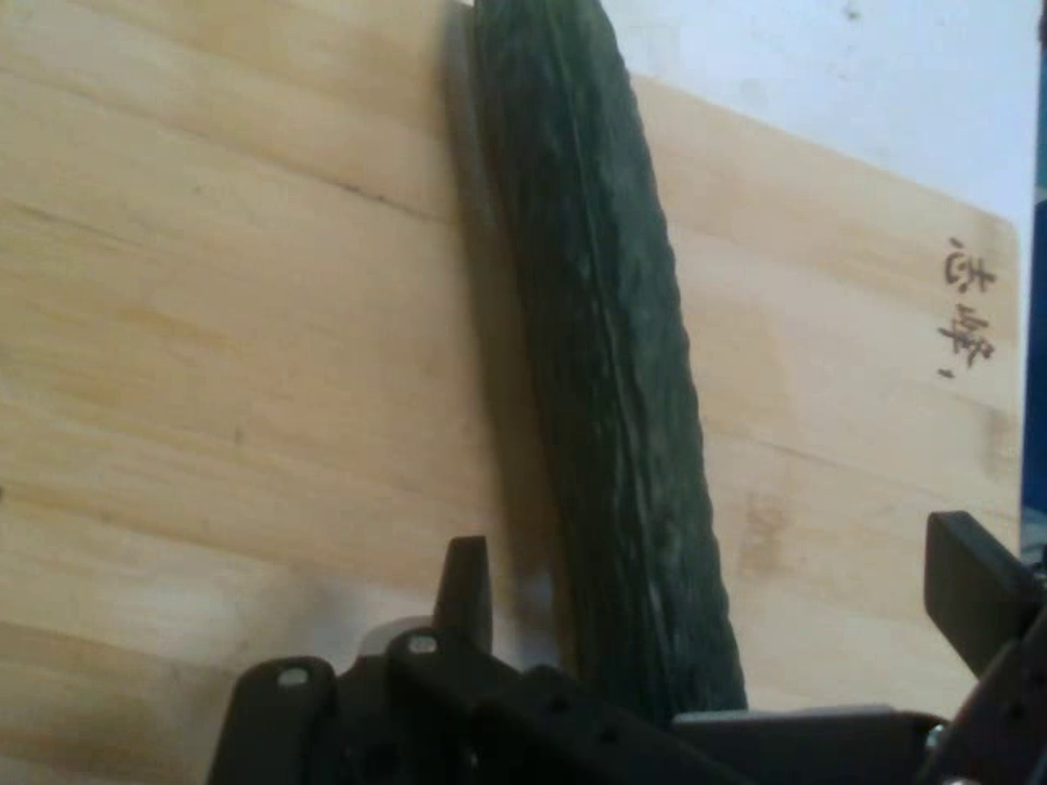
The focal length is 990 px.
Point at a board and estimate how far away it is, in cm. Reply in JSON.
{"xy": [267, 385], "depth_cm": 22.8}
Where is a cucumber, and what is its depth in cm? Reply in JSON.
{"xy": [561, 130], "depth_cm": 23.6}
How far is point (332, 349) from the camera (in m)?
0.24
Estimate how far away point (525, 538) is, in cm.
23.8
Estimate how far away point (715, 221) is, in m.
0.29
